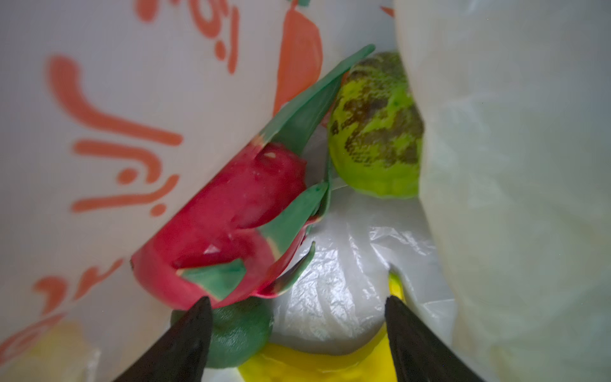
**If a robot that mixes up left and right were told to grab the one on the right in this view, which of the green avocado at (242,321) or the bumpy green fruit at (376,126) would it grab?**
the green avocado

**If the bumpy green fruit at (376,126) is going to bump into the green avocado at (242,321) by moving sideways, it has to move which way in the picture, right or left?**
left

**To focus on the bumpy green fruit at (376,126) instead of the green avocado at (242,321), should a photographer set the lens nearer or farther?**
nearer

